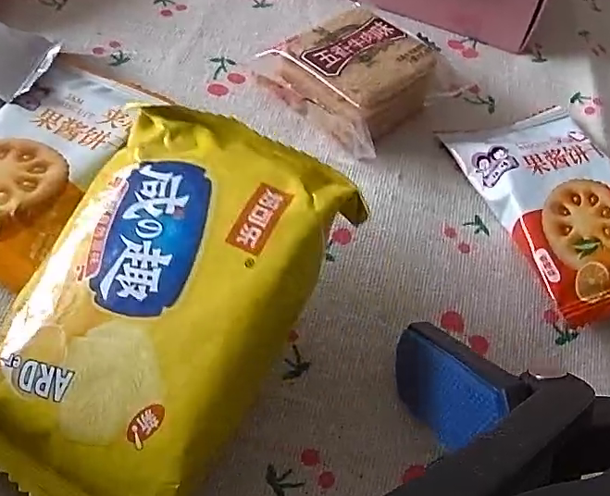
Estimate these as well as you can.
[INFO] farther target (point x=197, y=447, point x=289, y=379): Point x=289, y=379
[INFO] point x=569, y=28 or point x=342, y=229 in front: Point x=342, y=229
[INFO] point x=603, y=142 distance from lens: 212 mm
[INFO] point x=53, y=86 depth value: 180 mm
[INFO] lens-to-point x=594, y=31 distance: 254 mm
